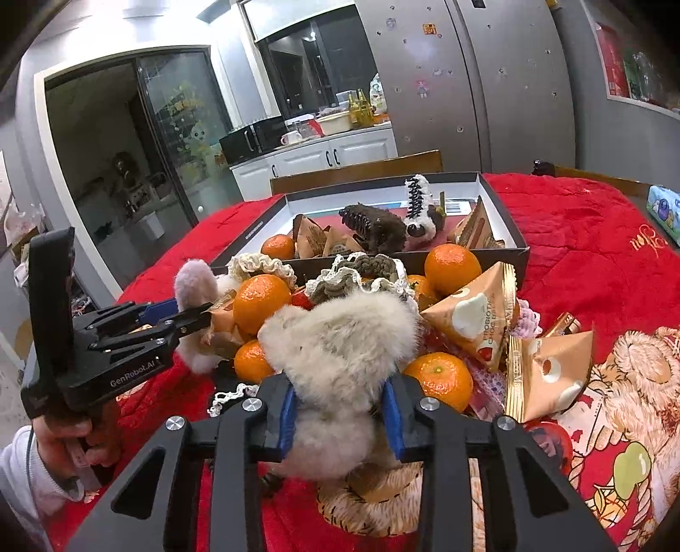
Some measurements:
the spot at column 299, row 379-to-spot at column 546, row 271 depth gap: 8.7 cm
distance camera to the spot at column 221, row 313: 16.6 cm
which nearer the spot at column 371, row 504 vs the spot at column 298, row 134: the spot at column 371, row 504
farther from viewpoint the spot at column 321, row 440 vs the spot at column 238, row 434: the spot at column 321, row 440
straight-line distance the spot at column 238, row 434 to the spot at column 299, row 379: 3.5 cm
